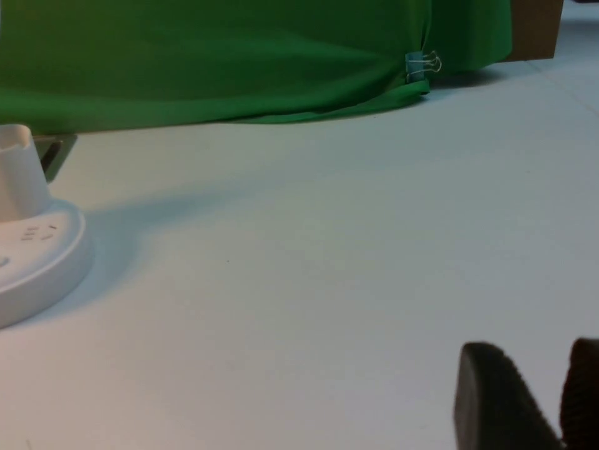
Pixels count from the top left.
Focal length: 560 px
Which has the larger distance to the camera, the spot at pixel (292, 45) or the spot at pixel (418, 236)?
spot at pixel (292, 45)

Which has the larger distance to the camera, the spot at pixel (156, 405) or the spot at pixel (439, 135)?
spot at pixel (439, 135)

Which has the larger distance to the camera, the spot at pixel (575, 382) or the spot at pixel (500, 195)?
spot at pixel (500, 195)

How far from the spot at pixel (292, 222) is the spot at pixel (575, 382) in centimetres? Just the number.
35.8

